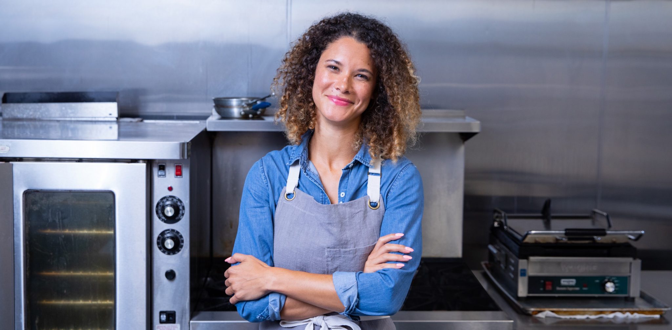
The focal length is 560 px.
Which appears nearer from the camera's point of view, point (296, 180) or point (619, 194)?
point (296, 180)

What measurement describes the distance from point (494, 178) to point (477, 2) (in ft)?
2.40

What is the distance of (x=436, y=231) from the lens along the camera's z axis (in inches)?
86.8

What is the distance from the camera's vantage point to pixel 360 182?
1.30m

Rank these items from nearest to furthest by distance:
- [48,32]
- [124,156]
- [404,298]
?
[404,298] < [124,156] < [48,32]

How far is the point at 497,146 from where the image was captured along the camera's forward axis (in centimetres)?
238

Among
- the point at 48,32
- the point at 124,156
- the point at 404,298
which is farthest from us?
the point at 48,32

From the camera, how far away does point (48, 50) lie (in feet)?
7.37

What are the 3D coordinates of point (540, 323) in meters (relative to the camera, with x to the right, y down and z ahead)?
(0.64, 0.50, 1.78)

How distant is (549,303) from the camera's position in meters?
1.89

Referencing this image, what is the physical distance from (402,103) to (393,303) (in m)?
0.45

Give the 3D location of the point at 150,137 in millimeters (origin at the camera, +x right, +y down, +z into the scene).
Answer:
(-543, -81, 1653)

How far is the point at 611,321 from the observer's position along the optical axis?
5.96 ft

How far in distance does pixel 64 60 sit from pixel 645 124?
2419mm

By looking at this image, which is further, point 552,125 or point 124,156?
point 552,125

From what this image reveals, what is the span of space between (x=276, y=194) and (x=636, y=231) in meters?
1.27

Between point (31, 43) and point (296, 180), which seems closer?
point (296, 180)

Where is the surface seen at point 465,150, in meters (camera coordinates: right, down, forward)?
(0.54, -0.06, 2.36)

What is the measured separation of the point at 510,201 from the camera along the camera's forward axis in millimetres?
2404

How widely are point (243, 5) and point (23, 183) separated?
111cm

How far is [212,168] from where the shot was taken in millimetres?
2170

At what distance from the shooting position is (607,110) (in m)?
2.38

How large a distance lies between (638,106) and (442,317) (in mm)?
1398
